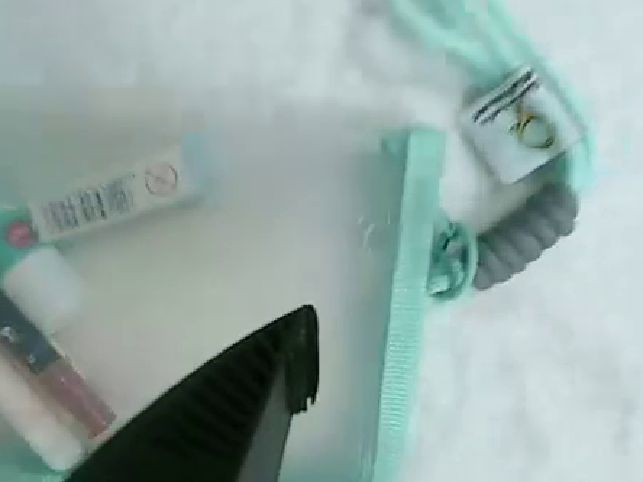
the spot at pixel (248, 49) z distance from camera (cm) = 22.7
the spot at pixel (365, 119) depth (cm) = 22.5
camera range to the spot at pixel (443, 346) (cm) = 23.1
the spot at pixel (135, 119) camera depth (cm) = 23.2
the spot at pixel (446, 138) depth (cm) = 22.7
